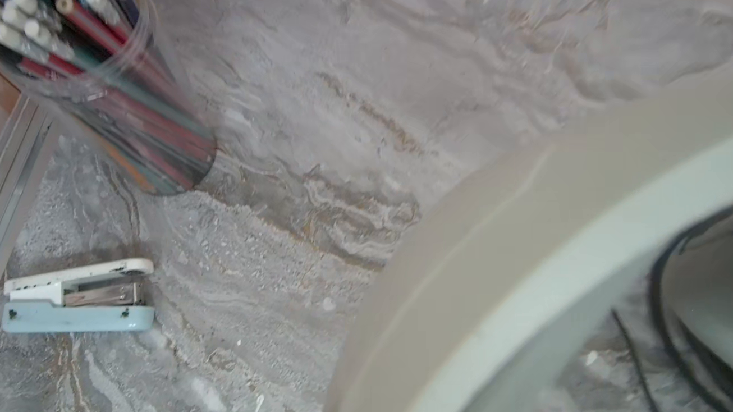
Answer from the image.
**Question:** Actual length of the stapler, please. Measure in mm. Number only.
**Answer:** 95

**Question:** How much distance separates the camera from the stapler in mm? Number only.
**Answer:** 282

